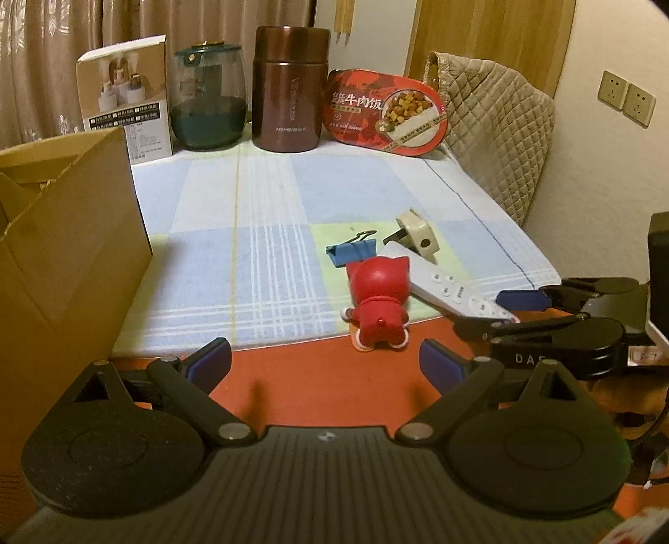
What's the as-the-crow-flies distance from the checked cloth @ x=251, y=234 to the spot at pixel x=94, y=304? 16.7 cm.
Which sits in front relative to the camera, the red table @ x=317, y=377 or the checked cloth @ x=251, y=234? The red table.
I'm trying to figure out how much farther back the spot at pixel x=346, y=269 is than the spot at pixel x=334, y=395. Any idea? 6.4 cm.
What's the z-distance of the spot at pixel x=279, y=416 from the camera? 17.7 cm.
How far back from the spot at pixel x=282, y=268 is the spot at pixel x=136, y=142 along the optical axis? 9.8 cm.
